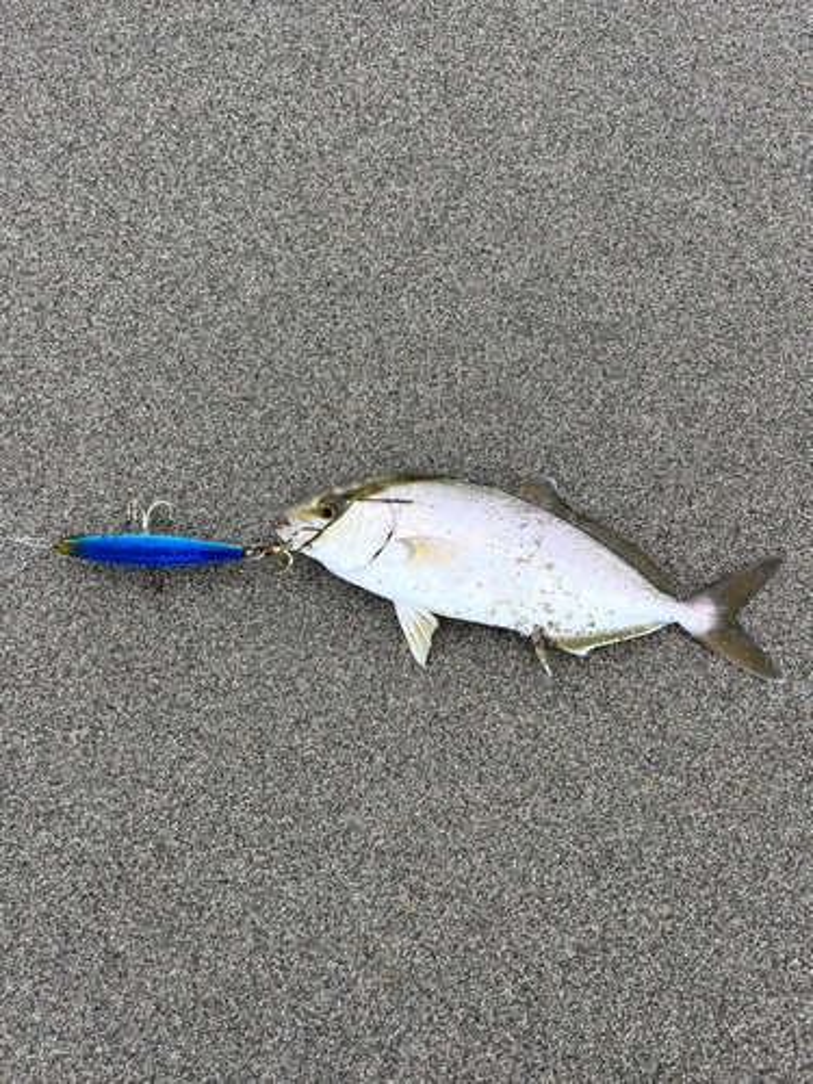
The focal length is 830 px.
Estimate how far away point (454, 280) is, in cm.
50.9
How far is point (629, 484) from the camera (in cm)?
49.5
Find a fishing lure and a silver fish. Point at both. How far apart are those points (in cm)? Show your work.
Fishing lure: pixel (152, 545), depth ~ 45.5 cm
Silver fish: pixel (510, 566), depth ~ 45.5 cm
Gap across the image ~ 19.7 cm
Depth gap = 45.5 - 45.5 = 0.0 cm
Straight-line distance = sqrt(gap across the image**2 + depth gap**2) = sqrt(19.7**2 + 0.0**2) = 19.7 cm
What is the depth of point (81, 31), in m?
0.52
